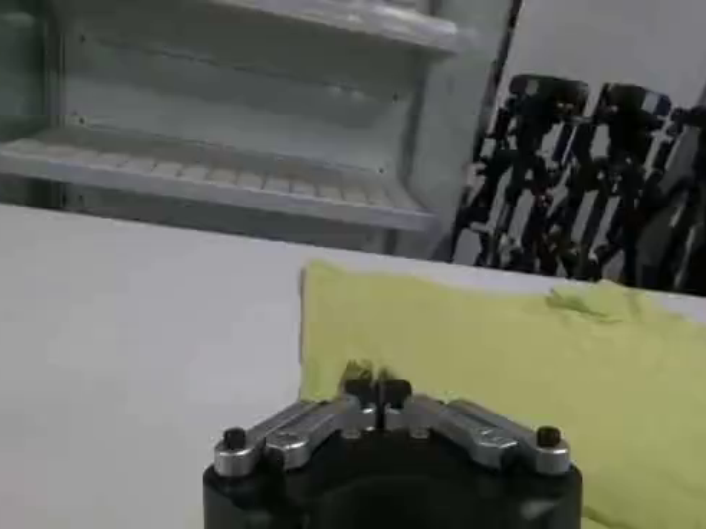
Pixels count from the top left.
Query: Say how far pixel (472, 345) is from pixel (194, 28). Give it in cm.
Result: About 109.4 cm.
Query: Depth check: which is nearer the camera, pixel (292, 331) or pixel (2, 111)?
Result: Should be pixel (292, 331).
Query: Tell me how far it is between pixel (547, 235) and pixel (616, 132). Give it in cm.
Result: It comes to 30.8 cm.
